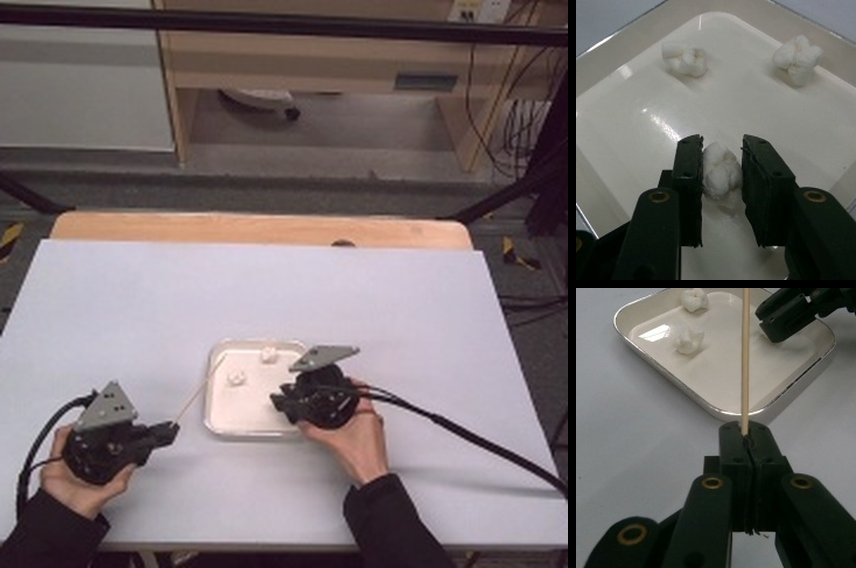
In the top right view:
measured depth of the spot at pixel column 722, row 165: 3 inches
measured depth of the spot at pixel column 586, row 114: 6 inches
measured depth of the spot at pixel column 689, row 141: 3 inches
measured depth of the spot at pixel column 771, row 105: 5 inches
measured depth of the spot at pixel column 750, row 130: 5 inches
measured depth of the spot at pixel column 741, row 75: 6 inches
